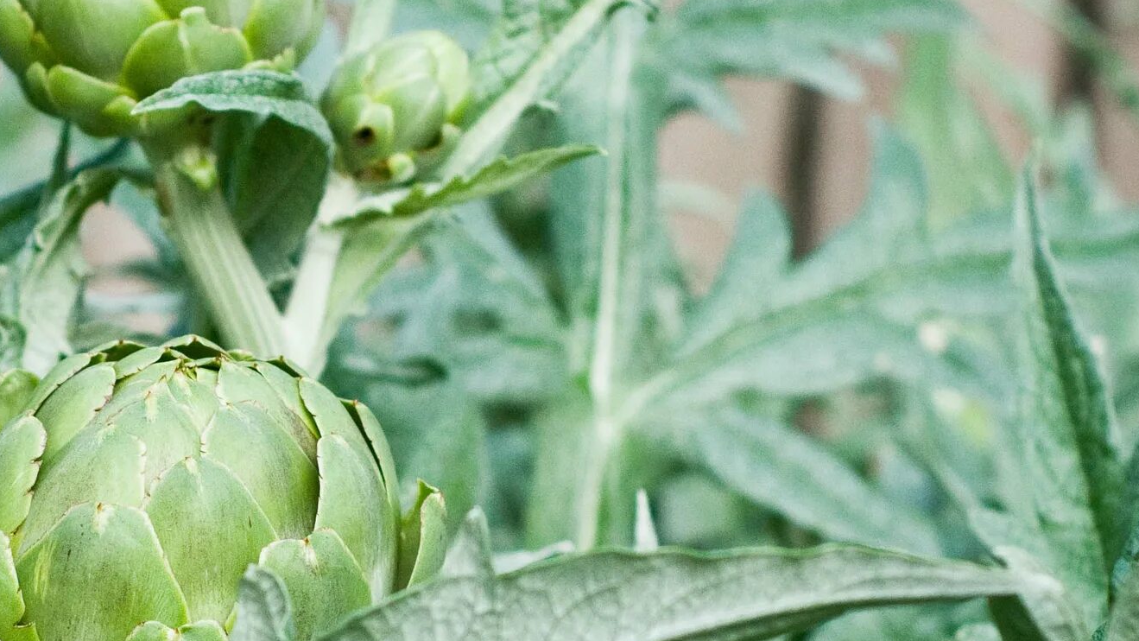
Is it the green artichoke at x=127, y=542 or the thick green stalk at x=611, y=286 that's farther from the camera? -> thick green stalk
Which of the point at x=63, y=13 or the point at x=899, y=321 is the shorter distance from the camera? -> point at x=63, y=13
What's the range from the camera to the point at x=766, y=328? Give it in m. Digits only. -> 0.915
How far is the point at x=99, y=501 from me, looking through this camera? Give it in m. Digits only. -> 0.588
Work out how far the thick green stalk at x=611, y=286 is from the green artichoke at x=127, y=542. Give it in m. Digits only. -> 0.309
dist the point at x=766, y=328 to the point at x=63, y=13? Give it in m. Digits only. -> 0.320
